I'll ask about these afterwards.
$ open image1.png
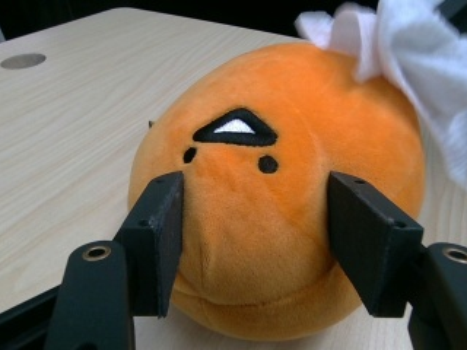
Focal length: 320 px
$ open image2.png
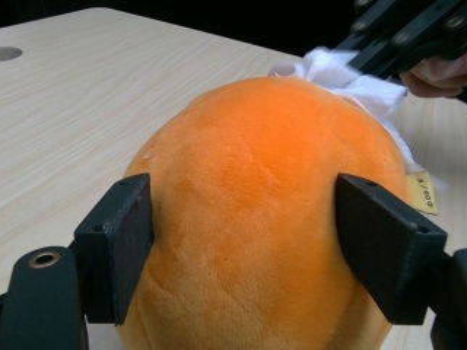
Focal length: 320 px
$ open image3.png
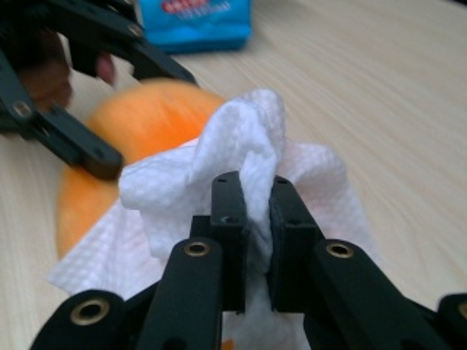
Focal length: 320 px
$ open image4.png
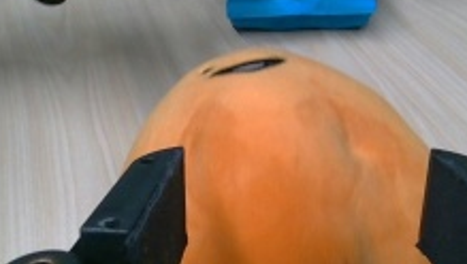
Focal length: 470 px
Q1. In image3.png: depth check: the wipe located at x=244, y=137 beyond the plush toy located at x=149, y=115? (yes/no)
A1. No

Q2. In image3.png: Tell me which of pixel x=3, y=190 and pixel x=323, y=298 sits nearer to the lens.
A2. Pixel x=323, y=298

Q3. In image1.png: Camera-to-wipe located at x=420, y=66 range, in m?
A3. 0.125 metres

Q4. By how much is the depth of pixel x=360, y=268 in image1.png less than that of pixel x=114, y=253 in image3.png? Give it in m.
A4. 0.029 metres

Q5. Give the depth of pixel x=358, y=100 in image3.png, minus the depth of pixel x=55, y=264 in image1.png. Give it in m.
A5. 0.127 metres

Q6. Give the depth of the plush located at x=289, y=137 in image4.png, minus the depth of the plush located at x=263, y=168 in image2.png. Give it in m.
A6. 0.032 metres

